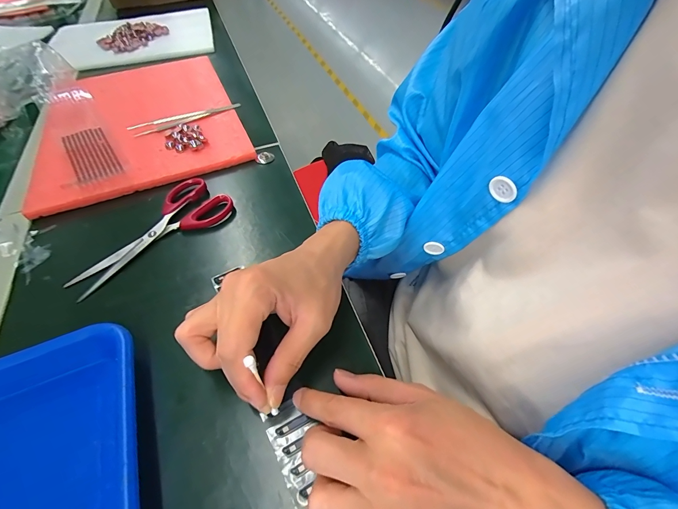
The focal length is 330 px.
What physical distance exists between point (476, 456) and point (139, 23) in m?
0.960

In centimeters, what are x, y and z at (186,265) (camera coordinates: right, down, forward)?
(-15.3, 1.1, 32.6)

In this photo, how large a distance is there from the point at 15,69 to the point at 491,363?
30.04 inches

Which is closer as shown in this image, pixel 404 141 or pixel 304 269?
pixel 304 269

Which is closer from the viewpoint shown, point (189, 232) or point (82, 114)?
point (189, 232)

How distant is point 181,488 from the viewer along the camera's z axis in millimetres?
211

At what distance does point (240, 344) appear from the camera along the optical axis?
19.5cm

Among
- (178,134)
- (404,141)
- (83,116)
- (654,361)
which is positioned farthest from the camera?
(83,116)

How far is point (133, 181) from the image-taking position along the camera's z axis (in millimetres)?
386

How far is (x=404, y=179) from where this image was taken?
345 millimetres

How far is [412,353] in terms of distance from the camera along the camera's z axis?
14.84 inches

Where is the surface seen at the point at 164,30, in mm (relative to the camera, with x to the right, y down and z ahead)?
(-385, -493, 718)

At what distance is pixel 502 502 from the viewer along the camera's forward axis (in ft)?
0.563

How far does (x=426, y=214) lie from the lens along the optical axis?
30.7 cm

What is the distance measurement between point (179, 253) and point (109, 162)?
0.188m

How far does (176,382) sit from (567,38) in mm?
327

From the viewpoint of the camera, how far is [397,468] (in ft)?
0.547

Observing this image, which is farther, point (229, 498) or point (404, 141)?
point (404, 141)

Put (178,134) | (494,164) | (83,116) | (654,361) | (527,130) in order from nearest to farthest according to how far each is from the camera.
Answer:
(654,361) → (527,130) → (494,164) → (178,134) → (83,116)

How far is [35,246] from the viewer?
34.6 centimetres

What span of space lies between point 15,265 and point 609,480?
1.715ft

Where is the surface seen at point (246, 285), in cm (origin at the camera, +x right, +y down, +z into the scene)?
(-6.0, 2.0, 21.0)
